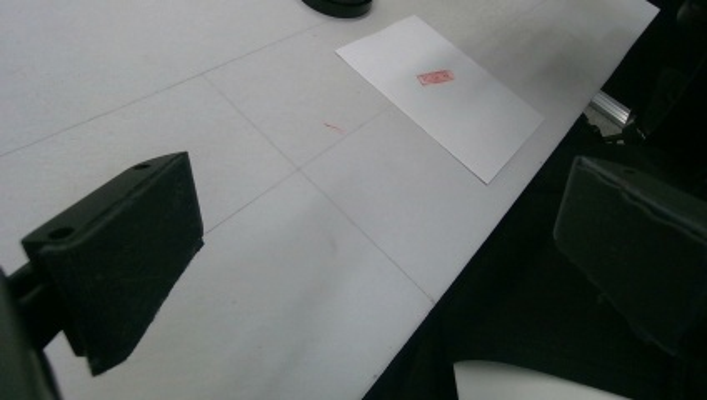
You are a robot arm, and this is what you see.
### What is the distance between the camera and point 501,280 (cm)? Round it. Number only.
23

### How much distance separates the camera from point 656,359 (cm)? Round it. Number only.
21

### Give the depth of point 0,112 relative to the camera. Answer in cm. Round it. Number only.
18

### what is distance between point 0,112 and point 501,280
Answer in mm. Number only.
294

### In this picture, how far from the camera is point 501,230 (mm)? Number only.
244

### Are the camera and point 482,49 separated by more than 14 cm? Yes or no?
yes

